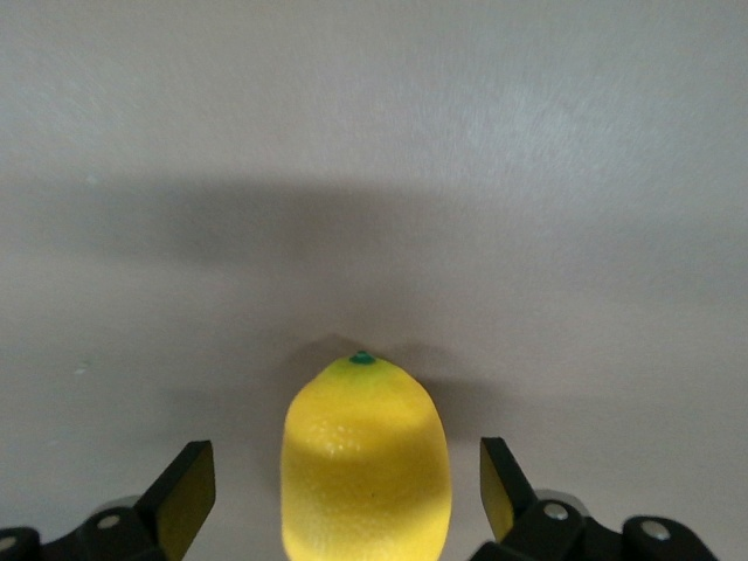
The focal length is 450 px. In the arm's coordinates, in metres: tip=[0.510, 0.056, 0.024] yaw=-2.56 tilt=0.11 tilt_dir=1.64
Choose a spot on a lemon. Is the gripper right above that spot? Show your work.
Lemon: pixel (365, 461)
Going straight down, the gripper lands at: (347, 446)
Offset right in the image ≈ 0.009 m
Offset up in the image ≈ 0.011 m (as if seen from straight overhead; perspective puts the point's pixel below the landing spot)
Image right, in the arm's axes = (cos(yaw), sin(yaw)) = (cos(-2.56), sin(-2.56)) = (-0.836, -0.549)
Image up, in the arm's axes = (-sin(yaw), cos(yaw)) = (0.549, -0.836)
Move = offset right × image right + offset up × image up = 0.009 × (-0.836, -0.549) + 0.011 × (0.549, -0.836) = (-0.001, -0.014) m
New position = tip + move = (0.510, 0.056) + (-0.001, -0.014) = (0.509, 0.042) m
Distance to move = √((-0.001)² + (-0.014)²) = 0.014 m
Lined up (within 0.02 m)? 0.014 < 0.02, so yes
